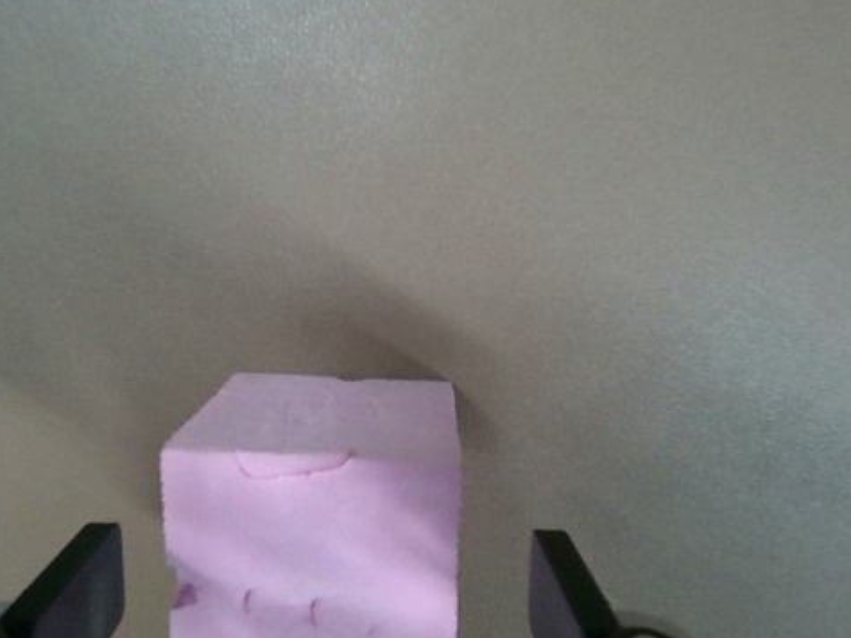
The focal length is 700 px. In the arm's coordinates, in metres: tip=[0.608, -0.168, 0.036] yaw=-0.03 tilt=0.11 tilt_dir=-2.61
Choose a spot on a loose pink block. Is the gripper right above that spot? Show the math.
Loose pink block: at (316, 565)
Spot straight below the gripper: (327, 565)
Error right in the image ≈ 0.001 m
Error up in the image ≈ 0.011 m
Image right, in the arm's axes = (cos(yaw), sin(yaw)) = (cos(-0.03), sin(-0.03)) = (1.000, -0.030)
Image up, in the arm's axes = (-sin(yaw), cos(yaw)) = (0.030, 1.000)
Move = error right × image right + error up × image up = 0.001 × (1.000, -0.030) + 0.011 × (0.030, 1.000) = (0.001, 0.011) m
Target = tip + move = (0.608, -0.168) + (0.001, 0.011) = (0.609, -0.157) m
Distance to move = √(0.001² + 0.011²) = 0.011 m
Lined up (within 0.02 m)? 0.011 < 0.02, so yes
